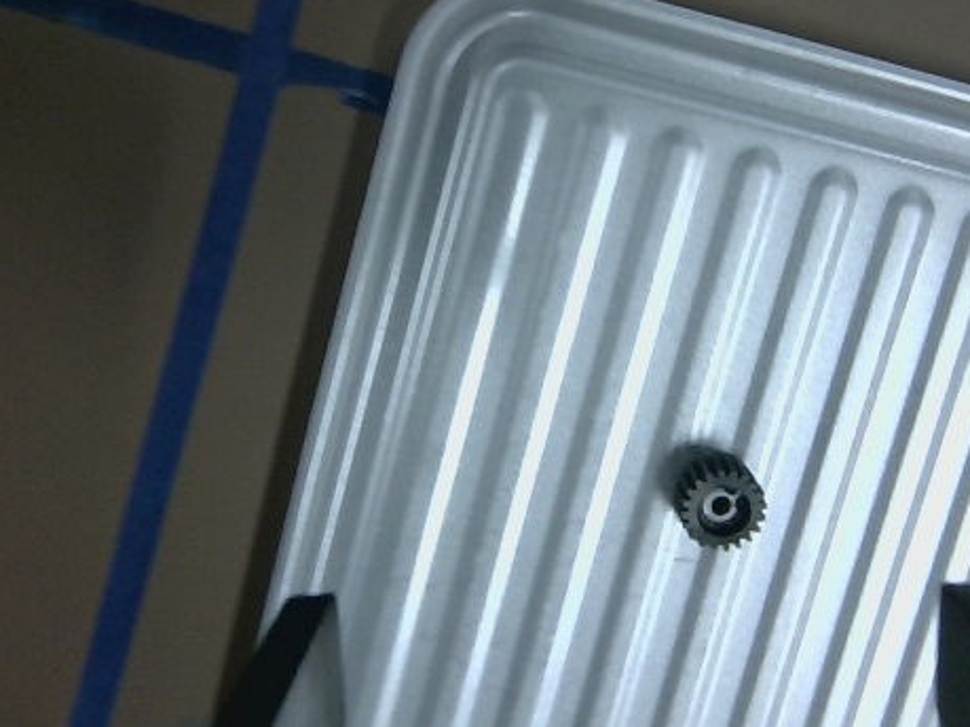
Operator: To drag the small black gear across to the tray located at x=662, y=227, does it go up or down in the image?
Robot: up
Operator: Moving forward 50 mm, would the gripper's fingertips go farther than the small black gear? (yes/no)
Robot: no
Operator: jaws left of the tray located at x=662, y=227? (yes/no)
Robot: yes
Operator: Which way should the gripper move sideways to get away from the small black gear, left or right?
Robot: left
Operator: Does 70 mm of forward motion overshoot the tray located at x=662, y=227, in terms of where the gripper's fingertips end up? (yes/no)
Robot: no
